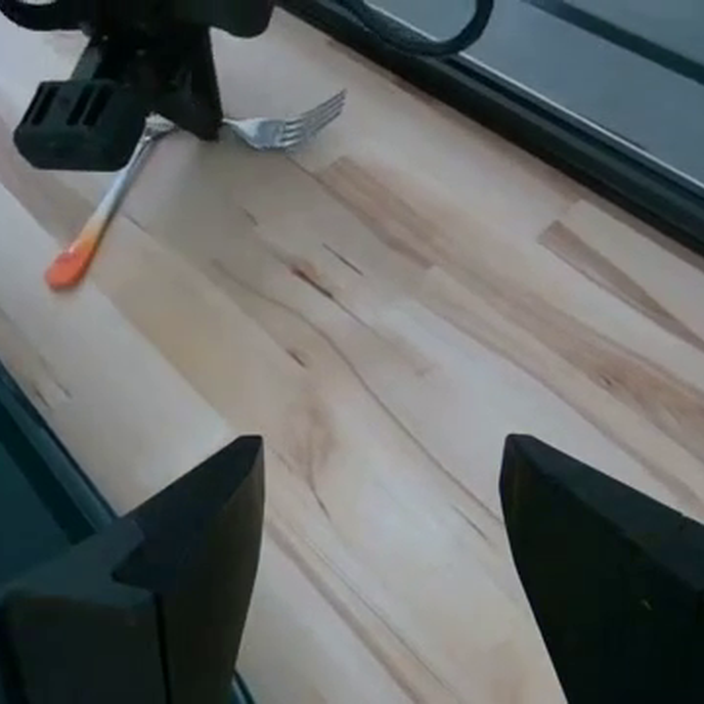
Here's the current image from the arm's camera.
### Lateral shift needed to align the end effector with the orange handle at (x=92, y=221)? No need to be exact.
Compared with the fingertips, the orange handle at (x=92, y=221) sits off to the side by 14 centimetres left.

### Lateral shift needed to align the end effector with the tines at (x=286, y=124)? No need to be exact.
Compared with the fingertips, the tines at (x=286, y=124) sits off to the side by 3 centimetres left.

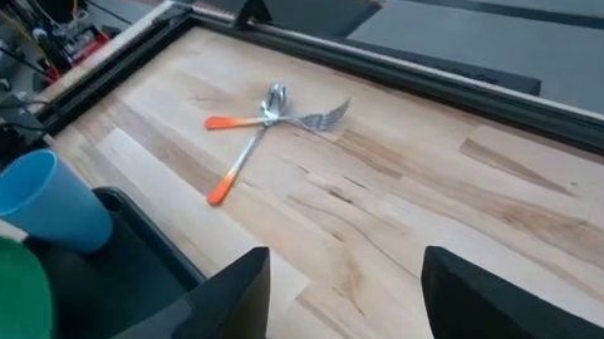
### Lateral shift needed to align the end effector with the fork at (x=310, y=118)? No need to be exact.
Compared with the fingertips, the fork at (x=310, y=118) sits off to the side by 1 centimetre left.

